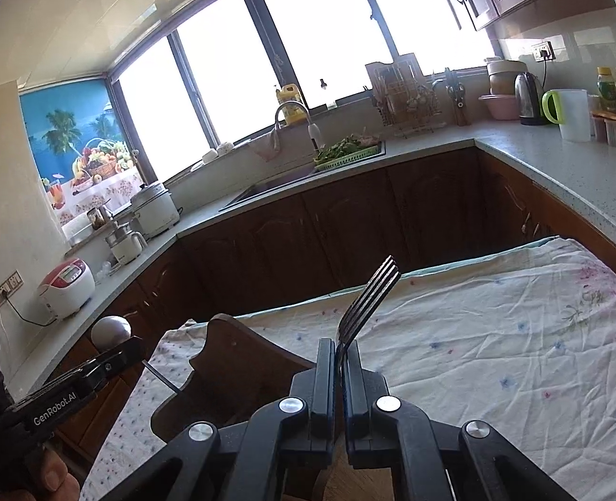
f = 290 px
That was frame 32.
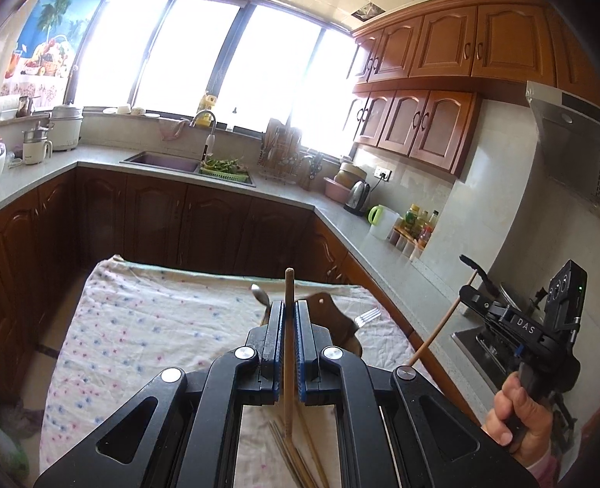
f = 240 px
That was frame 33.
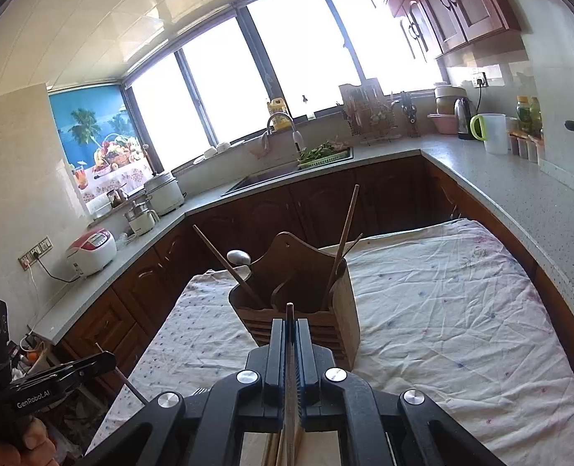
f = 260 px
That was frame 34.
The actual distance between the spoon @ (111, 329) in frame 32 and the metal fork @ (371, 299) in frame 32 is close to 19.1 centimetres.
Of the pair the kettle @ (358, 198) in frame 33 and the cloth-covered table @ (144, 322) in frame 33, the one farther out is the kettle.
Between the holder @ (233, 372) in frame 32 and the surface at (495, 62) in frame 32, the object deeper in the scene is the surface at (495, 62) in frame 32.
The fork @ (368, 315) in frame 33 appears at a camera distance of 63.9 centimetres.
